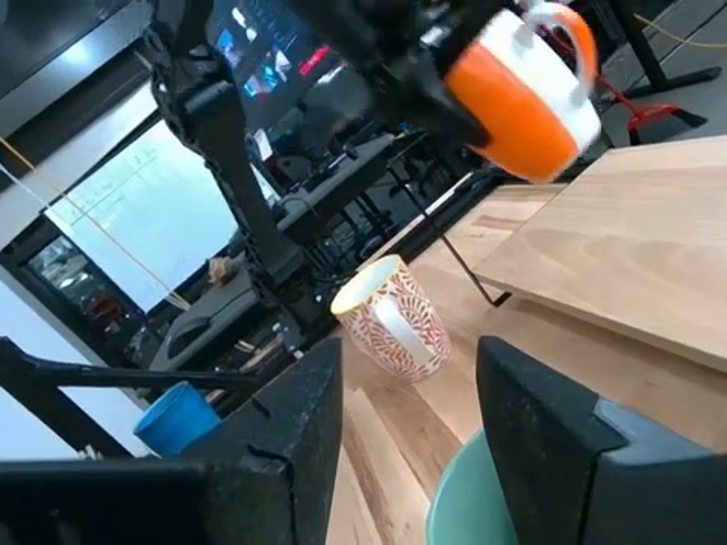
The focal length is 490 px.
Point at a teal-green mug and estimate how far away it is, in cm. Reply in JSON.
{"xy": [468, 520], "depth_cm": 19.6}
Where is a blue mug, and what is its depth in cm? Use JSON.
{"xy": [179, 418], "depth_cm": 62.3}
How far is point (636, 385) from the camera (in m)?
0.31
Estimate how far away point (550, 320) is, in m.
0.42
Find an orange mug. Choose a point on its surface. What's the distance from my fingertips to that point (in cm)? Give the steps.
Where the fingertips would meet: at (418, 359), depth ≈ 10.9 cm
Orange mug: at (512, 82), depth ≈ 32.4 cm
Ahead = object depth − fingertip depth = 32.4 − 10.9 = 21.5 cm
Right of the fingertips ≈ 8.3 cm
Down from the fingertips ≈ -14.6 cm
Distance = √(ahead² + right² + down²) = √(21.5² + 8.3² + (-14.6)²) = 27.3 cm
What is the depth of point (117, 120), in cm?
324.0
